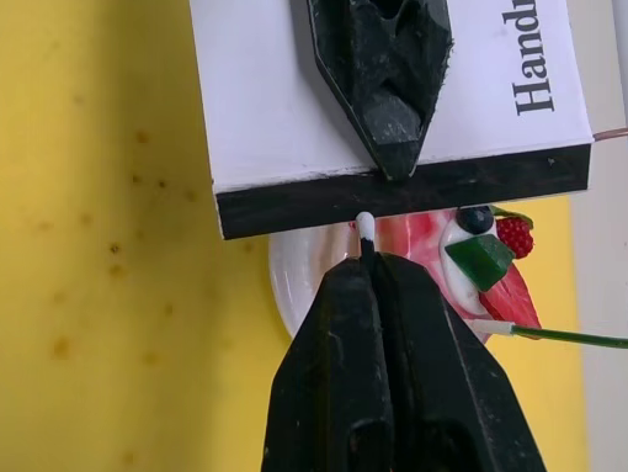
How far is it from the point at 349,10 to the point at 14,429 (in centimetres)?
15.8

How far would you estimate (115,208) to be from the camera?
18.0cm

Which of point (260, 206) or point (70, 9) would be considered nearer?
point (260, 206)

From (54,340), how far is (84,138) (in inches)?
2.80

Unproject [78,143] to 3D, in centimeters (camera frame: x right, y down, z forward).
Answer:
(-8.5, -3.3, 17.5)

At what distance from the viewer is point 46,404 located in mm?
161

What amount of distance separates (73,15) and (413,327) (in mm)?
177

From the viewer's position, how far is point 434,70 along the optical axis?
0.109 m

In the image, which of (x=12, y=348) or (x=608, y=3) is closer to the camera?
(x=12, y=348)

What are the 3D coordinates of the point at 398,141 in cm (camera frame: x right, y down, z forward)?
(2.0, -2.2, 11.1)

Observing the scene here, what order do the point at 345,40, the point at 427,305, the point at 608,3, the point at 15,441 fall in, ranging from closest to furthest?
the point at 427,305 < the point at 345,40 < the point at 15,441 < the point at 608,3

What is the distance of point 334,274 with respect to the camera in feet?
0.278

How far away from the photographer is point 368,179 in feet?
0.389

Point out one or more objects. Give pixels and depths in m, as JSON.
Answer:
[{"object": "black strip", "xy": [404, 190], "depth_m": 0.119}, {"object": "match", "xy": [366, 231], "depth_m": 0.109}]

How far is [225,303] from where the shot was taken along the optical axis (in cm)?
20.7

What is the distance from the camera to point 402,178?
11.5 centimetres

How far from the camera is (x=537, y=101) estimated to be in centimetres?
11.7

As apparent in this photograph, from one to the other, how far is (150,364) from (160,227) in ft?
0.170
